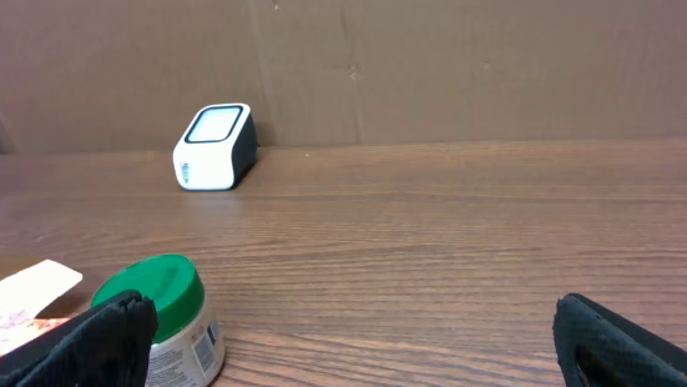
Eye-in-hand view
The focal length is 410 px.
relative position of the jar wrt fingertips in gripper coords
Should be 116 mm left, 151 mm down and 115 mm forward.
